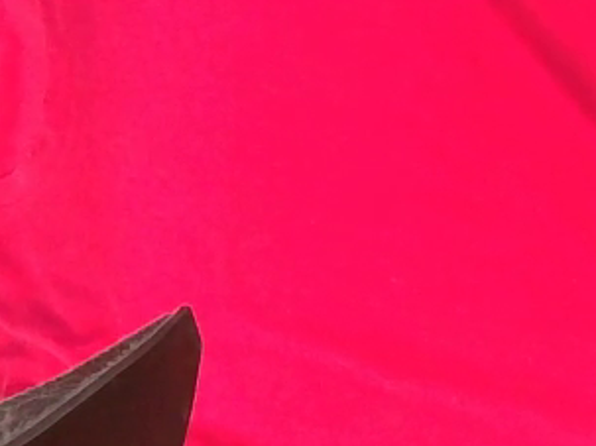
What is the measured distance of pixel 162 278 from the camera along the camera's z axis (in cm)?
39.8

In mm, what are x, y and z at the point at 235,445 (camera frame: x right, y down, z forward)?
(-29, 107, 379)

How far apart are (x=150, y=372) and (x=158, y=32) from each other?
11.08 inches

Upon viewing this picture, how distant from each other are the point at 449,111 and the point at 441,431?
0.13 metres

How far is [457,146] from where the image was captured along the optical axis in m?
0.29

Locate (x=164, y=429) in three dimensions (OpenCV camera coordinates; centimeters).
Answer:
(-2.2, 3.5, 13.5)

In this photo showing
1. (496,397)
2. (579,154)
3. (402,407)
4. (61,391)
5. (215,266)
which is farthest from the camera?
(215,266)

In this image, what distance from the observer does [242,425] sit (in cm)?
37.5

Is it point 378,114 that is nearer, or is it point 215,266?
point 378,114

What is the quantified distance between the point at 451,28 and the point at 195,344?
0.589 ft

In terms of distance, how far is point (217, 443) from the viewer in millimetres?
387

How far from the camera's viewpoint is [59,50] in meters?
0.43

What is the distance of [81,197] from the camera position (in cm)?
43.2

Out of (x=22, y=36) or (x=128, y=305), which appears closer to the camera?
(x=128, y=305)

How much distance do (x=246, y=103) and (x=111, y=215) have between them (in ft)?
0.36

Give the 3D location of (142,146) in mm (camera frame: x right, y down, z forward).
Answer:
(-76, -38, 397)

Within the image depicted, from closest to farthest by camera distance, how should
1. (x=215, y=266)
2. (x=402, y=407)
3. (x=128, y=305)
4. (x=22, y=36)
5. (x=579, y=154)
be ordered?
(x=579, y=154) → (x=402, y=407) → (x=215, y=266) → (x=128, y=305) → (x=22, y=36)

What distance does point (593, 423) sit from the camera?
0.876 ft

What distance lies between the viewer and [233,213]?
36.4 cm

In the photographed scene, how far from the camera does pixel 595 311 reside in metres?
0.26

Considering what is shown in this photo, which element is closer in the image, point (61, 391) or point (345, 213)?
point (61, 391)

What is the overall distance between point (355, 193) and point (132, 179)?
0.443 ft

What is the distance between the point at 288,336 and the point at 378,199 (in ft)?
0.27
